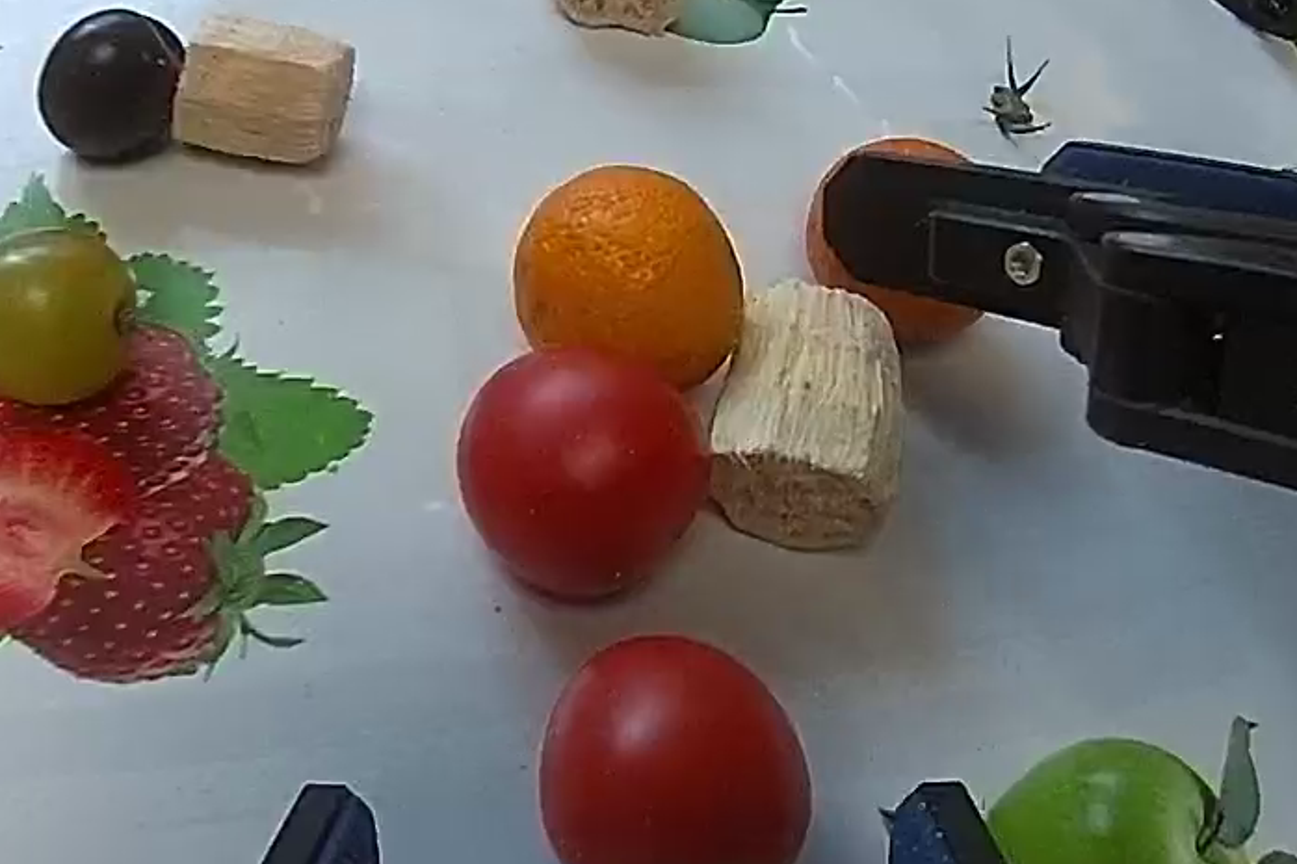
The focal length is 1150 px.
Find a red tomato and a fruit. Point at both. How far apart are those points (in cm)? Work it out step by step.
Red tomato: pixel (675, 773), depth ≈ 12.1 cm
Fruit: pixel (811, 439), depth ≈ 15.1 cm
Gap across the image ≈ 4.2 cm
Depth gap = 15.1 - 12.1 = 3.0 cm
Total distance = sqrt(gap across the image^2 + depth gap^2) = sqrt(4.2^2 + 3.0^2) = 5.2 cm
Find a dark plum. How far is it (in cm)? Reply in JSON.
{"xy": [108, 86], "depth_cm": 16.7}
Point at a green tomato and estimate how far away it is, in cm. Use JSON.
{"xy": [43, 314], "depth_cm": 14.2}
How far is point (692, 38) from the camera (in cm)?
23.5
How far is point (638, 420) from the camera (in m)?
0.144
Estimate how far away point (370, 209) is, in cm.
18.8
